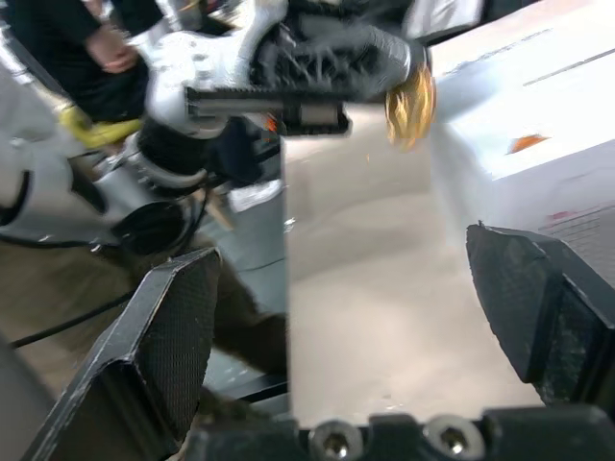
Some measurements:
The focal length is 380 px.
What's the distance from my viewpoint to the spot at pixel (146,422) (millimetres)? 65 mm
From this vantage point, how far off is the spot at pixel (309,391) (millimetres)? 263 mm
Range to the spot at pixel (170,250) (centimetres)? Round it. 38 cm
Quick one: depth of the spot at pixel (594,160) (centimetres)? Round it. 14 cm
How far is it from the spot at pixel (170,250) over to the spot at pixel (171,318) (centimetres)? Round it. 32 cm
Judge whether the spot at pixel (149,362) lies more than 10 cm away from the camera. Nope
